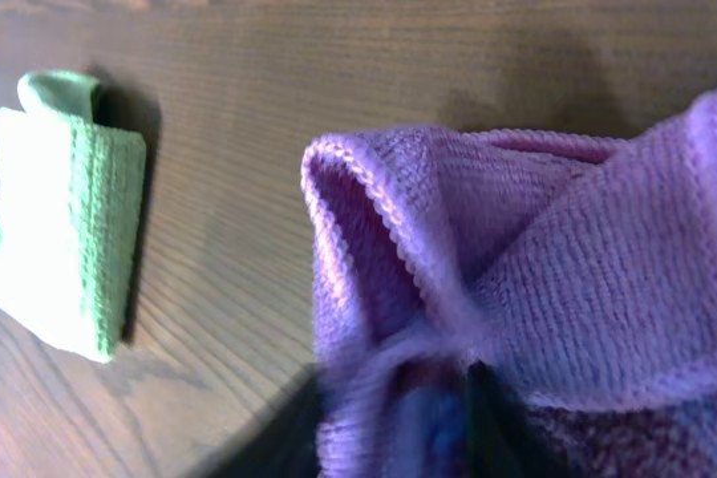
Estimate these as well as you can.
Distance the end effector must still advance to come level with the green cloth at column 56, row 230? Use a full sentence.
In the gripper's forward direction, the gap from the tips to the green cloth measures 13.1 centimeters.

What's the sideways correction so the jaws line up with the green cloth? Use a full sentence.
To be in line with the green cloth, the fingertips should slide 17.7 centimeters left.

